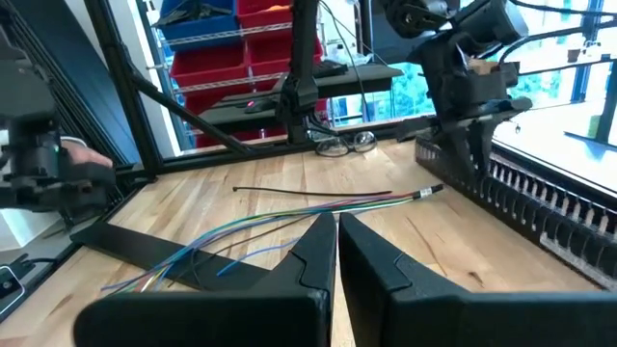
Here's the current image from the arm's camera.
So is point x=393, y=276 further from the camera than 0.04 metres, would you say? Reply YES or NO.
YES.

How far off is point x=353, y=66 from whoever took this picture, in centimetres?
About 122.2 centimetres from the camera.

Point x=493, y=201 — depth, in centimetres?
Roughly 39.7 centimetres.

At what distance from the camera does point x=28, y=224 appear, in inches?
Close to 91.7 inches.

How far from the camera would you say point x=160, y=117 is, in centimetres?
Its depth is about 314.3 centimetres.

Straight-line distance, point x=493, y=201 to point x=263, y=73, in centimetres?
roughly 222.1 centimetres

